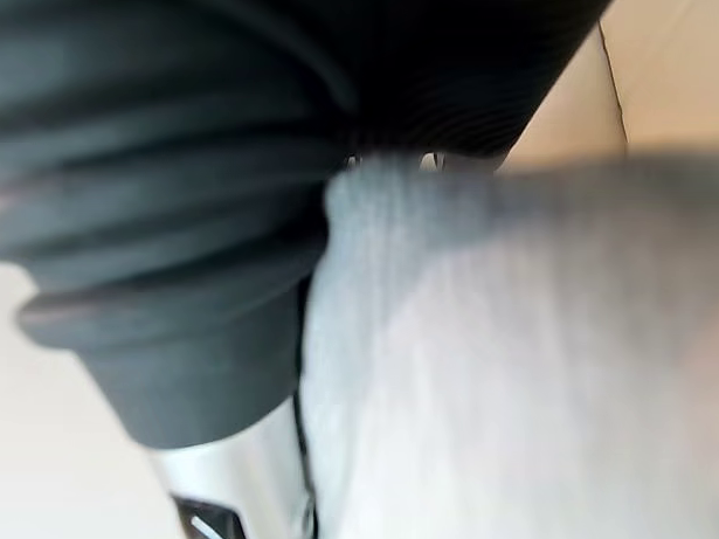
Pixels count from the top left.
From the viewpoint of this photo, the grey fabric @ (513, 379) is 5.9 cm away.
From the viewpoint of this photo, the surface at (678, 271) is 6.4 cm away.
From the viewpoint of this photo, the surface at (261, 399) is 5.9 cm away.
